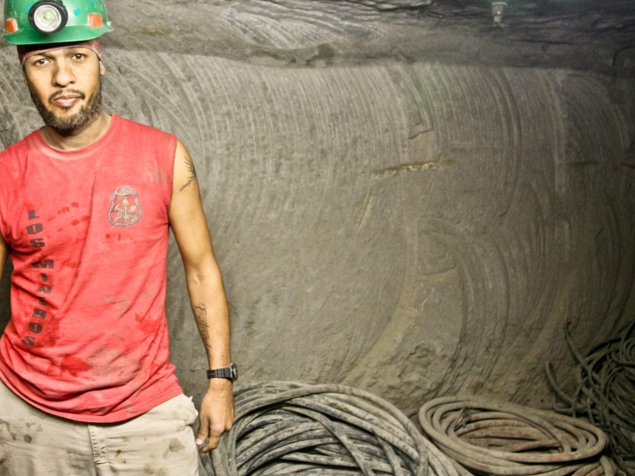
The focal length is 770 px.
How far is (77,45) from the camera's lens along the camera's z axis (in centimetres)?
178

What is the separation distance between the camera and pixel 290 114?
303cm

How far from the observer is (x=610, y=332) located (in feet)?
14.2

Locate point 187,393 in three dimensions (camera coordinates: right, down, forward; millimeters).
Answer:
(-493, 591, 2909)

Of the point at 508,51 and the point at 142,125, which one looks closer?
the point at 142,125

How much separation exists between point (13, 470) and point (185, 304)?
104cm

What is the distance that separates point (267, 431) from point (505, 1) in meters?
2.04

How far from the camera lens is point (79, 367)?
1.79m

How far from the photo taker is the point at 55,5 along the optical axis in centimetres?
170

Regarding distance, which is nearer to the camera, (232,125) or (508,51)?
(232,125)

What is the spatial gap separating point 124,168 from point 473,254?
7.20 feet

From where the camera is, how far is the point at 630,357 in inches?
162

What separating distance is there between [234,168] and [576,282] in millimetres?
2095

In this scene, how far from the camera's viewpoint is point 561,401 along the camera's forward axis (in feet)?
13.1

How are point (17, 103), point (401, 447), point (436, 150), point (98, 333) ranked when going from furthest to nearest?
point (436, 150) > point (401, 447) > point (17, 103) > point (98, 333)

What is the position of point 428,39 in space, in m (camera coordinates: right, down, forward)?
(0.50, -0.91, 3.54)

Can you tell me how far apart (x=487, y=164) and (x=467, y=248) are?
41cm

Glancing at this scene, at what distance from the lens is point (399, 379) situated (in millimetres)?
3543

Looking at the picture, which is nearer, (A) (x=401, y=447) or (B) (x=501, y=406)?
(A) (x=401, y=447)

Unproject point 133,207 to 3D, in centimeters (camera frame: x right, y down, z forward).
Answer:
(-44, -7, 181)

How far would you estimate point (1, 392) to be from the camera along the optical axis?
185 cm

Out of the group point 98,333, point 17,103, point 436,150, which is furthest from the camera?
point 436,150

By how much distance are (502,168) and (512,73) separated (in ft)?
1.62
